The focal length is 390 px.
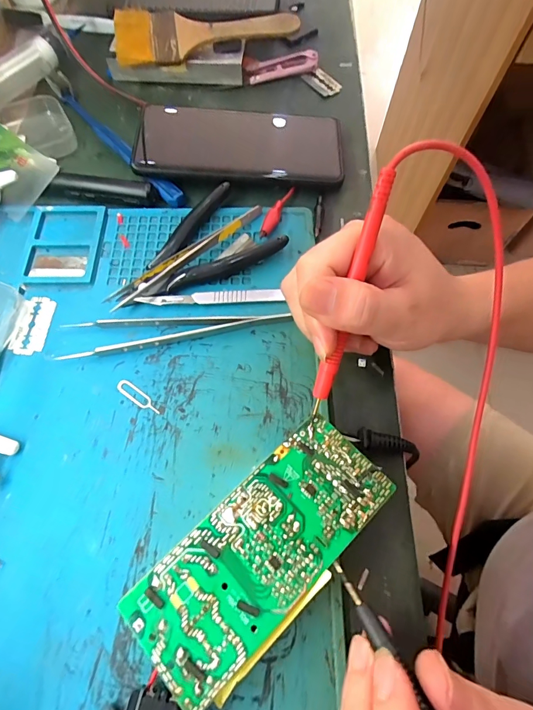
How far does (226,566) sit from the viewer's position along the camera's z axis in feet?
0.609

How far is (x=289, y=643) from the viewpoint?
192 mm

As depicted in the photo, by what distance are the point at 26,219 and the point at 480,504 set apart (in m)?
0.532

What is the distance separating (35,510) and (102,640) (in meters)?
0.075

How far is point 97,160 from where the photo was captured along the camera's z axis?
1.054 ft

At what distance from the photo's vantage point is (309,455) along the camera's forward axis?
20.5cm

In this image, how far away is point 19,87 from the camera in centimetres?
34.3

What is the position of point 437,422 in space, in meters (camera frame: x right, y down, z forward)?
(0.212, 0.084, 0.481)

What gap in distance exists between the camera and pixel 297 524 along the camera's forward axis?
0.192 metres

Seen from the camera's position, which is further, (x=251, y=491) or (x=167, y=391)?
(x=167, y=391)

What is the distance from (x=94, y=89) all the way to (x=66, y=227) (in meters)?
0.158

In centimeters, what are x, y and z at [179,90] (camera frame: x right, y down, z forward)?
(-8.1, -24.7, 35.5)

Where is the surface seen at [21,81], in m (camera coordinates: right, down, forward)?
(-0.219, -0.246, 0.340)

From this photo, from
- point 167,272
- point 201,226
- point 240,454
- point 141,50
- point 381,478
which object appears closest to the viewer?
point 381,478

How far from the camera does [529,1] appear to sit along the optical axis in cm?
62.9

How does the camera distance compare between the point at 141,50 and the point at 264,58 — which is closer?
the point at 141,50

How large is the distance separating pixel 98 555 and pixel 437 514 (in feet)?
1.463

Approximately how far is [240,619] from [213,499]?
0.059m

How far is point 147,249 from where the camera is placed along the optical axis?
284 millimetres

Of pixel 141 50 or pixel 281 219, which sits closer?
pixel 281 219

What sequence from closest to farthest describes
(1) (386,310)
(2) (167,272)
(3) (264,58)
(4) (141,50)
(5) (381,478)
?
1. (1) (386,310)
2. (5) (381,478)
3. (2) (167,272)
4. (4) (141,50)
5. (3) (264,58)

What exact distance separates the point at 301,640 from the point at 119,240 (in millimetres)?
277

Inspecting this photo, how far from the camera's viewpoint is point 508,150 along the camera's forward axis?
3.385 ft
